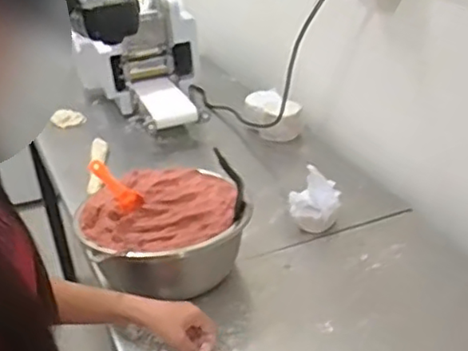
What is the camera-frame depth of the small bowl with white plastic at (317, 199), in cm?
116.0
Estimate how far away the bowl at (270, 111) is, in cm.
153.1
